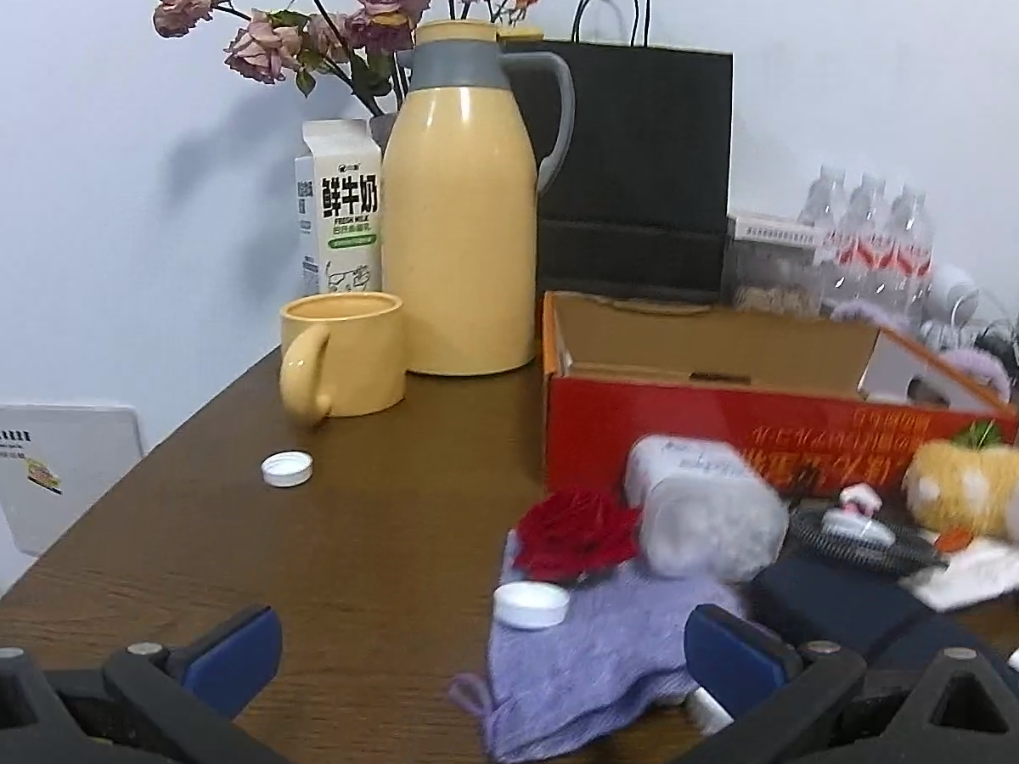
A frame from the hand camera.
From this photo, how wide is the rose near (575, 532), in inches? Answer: I'd put it at 2.1 in.
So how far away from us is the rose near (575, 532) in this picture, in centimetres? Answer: It's roughly 27.0 cm from the lens.
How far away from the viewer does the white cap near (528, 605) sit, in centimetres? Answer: About 24.7 cm.
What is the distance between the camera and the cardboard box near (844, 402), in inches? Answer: I'd estimate 12.8 in.
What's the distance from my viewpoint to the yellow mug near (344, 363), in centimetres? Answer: The depth is 44.8 cm.
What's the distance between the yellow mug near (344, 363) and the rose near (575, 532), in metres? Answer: The distance is about 0.247 m.
